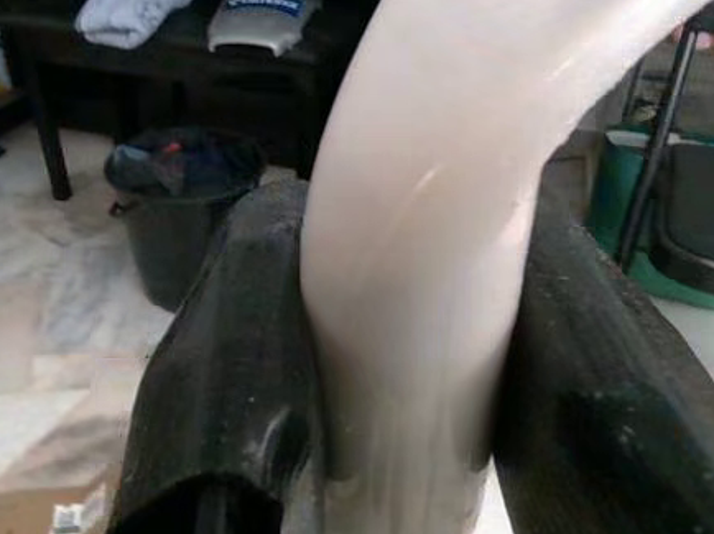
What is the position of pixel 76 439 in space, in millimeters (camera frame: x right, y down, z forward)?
(-423, 260, 995)

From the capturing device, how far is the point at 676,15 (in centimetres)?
7.7

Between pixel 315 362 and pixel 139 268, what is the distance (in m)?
1.219

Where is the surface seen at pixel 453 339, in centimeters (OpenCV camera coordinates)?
(0.9, 0.7, 6.4)

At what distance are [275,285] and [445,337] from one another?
0.056 ft

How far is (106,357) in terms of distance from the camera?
1127 mm

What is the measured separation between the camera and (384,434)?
0.229ft

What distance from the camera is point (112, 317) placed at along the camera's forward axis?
1.206 m

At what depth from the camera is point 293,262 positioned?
0.068 m

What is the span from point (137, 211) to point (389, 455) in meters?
1.101

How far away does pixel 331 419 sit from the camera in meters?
0.070

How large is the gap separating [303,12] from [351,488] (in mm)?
1201

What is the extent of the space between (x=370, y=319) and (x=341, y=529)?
0.029m

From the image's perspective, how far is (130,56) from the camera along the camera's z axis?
3.899 feet

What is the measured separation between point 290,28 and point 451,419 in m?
1.152

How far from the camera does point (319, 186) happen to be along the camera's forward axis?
63 mm

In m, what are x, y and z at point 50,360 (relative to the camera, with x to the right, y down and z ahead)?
(-0.525, 0.160, 1.116)

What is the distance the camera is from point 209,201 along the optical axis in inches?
42.27
